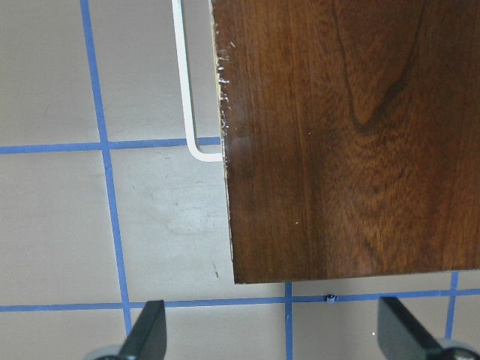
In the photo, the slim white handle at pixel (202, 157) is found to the left of the gripper.
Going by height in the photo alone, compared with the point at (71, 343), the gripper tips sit higher.
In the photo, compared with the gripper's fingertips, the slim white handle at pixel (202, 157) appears higher.
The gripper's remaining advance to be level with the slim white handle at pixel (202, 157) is 157 millimetres.
